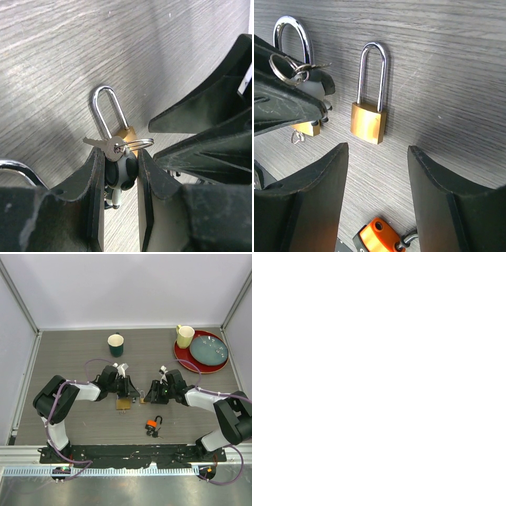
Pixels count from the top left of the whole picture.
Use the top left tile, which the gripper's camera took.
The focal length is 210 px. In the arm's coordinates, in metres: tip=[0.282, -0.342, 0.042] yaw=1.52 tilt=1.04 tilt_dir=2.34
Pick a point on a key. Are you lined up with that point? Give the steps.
Key: at (107, 146)
Where the gripper would land, going straight down: (96, 145)
Offset right in the picture ≈ -0.024 m, ignoring height (the point only appears right of the landing spot because of the viewpoint)
Offset up in the picture ≈ 0.011 m
Picture right, in the arm's axes = (cos(yaw), sin(yaw)) = (cos(1.52), sin(1.52)) = (0.051, 0.999)
Picture up, in the arm's axes = (-sin(yaw), cos(yaw)) = (-0.999, 0.051)
Move = offset right * picture right + offset up * picture up = -0.024 * (0.051, 0.999) + 0.011 * (-0.999, 0.051) = (-0.012, -0.023) m
Goal = tip + move = (0.282, -0.342) + (-0.012, -0.023) = (0.270, -0.365) m
Distance to move = sqrt((-0.012)^2 + (-0.023)^2) = 0.026 m
Lined up (within 0.02 m)? 0.026 >= 0.02, so no
